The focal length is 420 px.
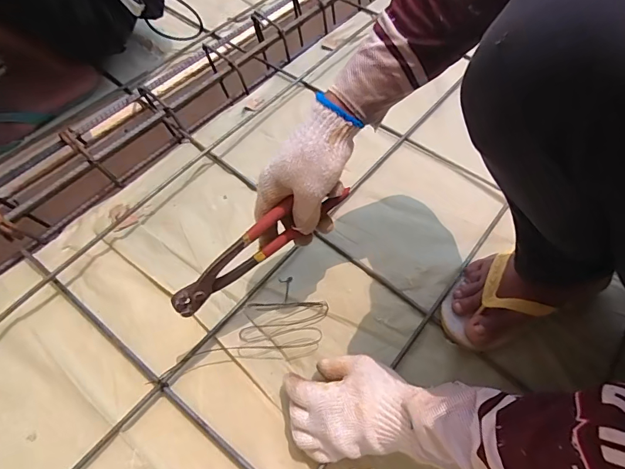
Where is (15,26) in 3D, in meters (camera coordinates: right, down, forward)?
(-0.449, -0.317, 0.680)

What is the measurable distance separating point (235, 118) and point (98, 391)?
502mm

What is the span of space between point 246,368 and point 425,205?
361 mm

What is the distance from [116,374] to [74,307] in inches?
4.72

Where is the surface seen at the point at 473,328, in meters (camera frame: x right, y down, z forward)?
(0.196, 0.114, 0.497)

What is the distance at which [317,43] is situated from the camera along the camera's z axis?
3.053ft

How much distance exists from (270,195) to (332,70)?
51.8 cm

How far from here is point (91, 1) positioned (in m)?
0.71

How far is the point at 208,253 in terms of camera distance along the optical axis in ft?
2.02

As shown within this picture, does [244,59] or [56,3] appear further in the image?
[244,59]

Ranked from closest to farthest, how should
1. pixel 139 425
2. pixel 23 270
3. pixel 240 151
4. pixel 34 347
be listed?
pixel 139 425 < pixel 34 347 < pixel 23 270 < pixel 240 151

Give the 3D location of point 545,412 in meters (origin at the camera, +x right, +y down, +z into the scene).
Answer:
(0.167, 0.127, 0.289)

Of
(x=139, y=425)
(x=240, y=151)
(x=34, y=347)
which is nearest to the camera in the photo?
(x=139, y=425)

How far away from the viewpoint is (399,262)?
0.59 metres

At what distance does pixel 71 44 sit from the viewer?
0.75 meters

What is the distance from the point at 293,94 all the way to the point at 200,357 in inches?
20.31

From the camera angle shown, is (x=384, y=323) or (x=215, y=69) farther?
(x=215, y=69)

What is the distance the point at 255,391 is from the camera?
50.6 centimetres

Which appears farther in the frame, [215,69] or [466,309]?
[215,69]

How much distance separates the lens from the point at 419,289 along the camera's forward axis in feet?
1.85

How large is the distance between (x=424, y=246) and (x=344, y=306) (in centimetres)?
15.2

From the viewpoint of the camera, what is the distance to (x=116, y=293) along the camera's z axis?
0.59 metres

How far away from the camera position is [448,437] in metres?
0.34
